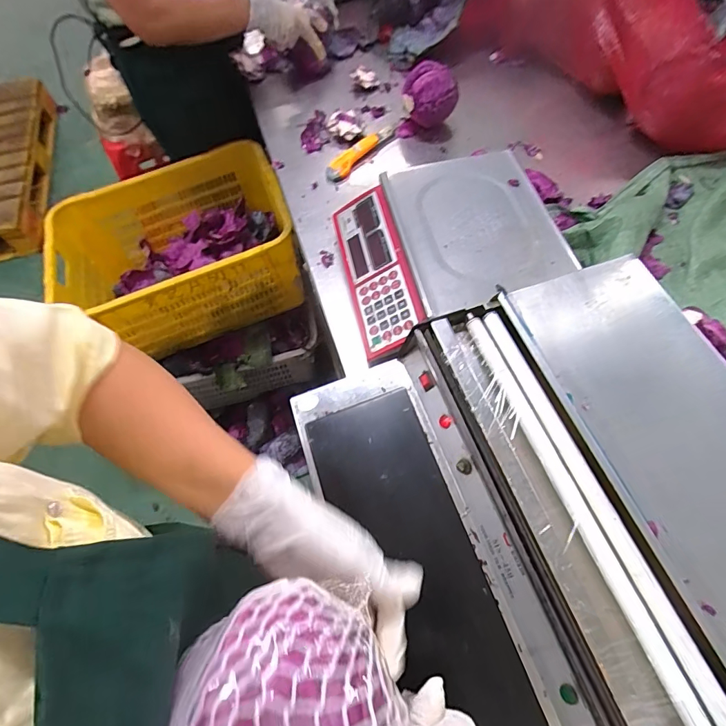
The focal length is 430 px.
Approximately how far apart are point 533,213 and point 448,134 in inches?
15.65

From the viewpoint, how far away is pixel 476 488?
42.3cm

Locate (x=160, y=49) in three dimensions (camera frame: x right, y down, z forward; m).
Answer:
(-0.476, -0.738, 1.012)

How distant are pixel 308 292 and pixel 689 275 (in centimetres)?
89.2

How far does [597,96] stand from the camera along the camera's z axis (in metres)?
0.913

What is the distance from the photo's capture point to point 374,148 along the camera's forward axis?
876mm

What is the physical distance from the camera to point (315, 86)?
3.461 feet

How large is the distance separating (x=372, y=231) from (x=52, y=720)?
2.038ft

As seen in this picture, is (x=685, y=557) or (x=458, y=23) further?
(x=458, y=23)

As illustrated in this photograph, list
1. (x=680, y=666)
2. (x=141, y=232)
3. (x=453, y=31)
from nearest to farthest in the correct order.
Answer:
1. (x=680, y=666)
2. (x=453, y=31)
3. (x=141, y=232)

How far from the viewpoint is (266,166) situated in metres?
1.219

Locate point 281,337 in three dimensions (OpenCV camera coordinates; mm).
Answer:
(-246, -78, 1295)

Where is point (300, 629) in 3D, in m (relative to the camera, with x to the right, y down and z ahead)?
(-0.031, 0.132, 0.213)

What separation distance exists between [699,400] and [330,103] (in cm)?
98.9

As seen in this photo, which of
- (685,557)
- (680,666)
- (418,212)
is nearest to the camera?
(680,666)

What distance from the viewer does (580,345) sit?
1.436 ft

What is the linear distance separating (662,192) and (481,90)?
51.9 centimetres

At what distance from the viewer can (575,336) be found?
44.3 cm

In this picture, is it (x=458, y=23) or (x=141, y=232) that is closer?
(x=458, y=23)

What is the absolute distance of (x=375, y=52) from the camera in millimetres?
1108

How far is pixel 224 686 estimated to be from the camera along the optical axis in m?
0.193

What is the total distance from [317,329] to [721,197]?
95.1 centimetres

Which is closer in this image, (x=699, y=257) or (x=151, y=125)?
(x=699, y=257)
